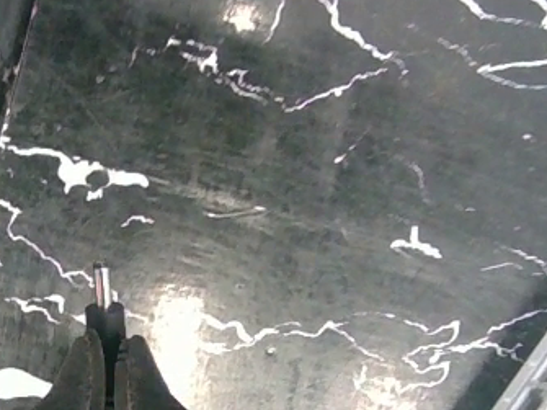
(1) Which is closest to the camera between the point at (x=291, y=250) and the point at (x=484, y=25)? Return JSON.
Solution: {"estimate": "point at (x=291, y=250)"}
(2) Which is closest to the camera between the point at (x=118, y=82) and the point at (x=500, y=188)? Return JSON.
Solution: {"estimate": "point at (x=118, y=82)"}
(3) Where along the depth axis is the point at (x=227, y=15), counting from the camera? (in cm) Return JSON.
Solution: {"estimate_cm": 22.5}
(4) Estimate the camera's range to the point at (x=348, y=325). (in cm) Return JSON.
Solution: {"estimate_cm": 22.2}
(5) Less than 40 cm from the camera: is that where the point at (x=345, y=147) is? Return JSON.
Solution: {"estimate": true}
